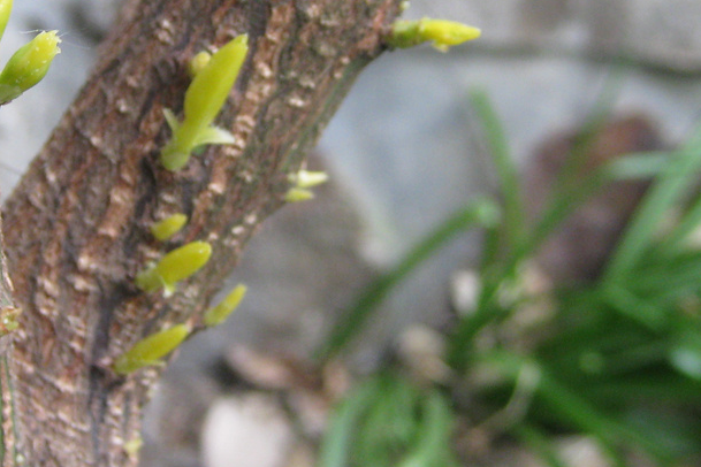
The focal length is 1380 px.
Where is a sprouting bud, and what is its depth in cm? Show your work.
Pixel: (204, 104)
Edges: (172, 168), (242, 32)
Span in the image = √((242 − 172)² + (168 − 32)²) = 153 px
Actual span ≈ 2.2 cm
Depth = focal length × actual span / span in the image = 1380 × 2.2 / 153 = 19.8 cm
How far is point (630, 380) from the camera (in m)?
0.507
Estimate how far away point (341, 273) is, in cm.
50.7
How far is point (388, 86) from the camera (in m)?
0.504
